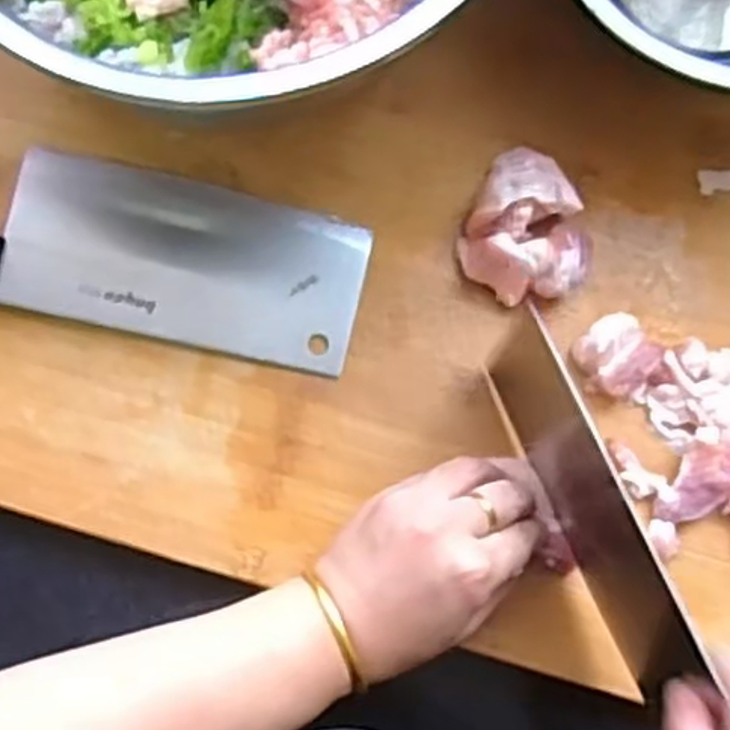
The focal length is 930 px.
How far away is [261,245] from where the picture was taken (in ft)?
1.526

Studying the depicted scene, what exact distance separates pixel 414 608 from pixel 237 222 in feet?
0.688

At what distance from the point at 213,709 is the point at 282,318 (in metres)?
0.198

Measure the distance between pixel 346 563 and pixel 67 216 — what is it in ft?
0.724

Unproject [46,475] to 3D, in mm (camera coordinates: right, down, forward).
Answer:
(-155, 54, 434)

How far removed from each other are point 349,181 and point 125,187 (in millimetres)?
110

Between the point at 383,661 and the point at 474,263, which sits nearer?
the point at 383,661

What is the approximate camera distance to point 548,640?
43.1cm

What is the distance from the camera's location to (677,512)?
1.451ft

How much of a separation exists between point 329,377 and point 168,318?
0.274 ft

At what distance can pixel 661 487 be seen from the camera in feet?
1.464

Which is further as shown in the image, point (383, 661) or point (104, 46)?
point (104, 46)

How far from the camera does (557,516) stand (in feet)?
1.431

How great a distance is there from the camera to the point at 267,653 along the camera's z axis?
13.69 inches

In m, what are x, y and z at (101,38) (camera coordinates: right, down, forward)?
(-0.125, -0.151, 0.448)

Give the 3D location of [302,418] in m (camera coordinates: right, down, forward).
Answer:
(-0.031, 0.027, 0.451)

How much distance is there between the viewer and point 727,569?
44.8 centimetres

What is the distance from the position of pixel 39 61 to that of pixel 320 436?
202 mm

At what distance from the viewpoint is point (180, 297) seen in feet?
1.495

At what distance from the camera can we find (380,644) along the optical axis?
1.216 feet
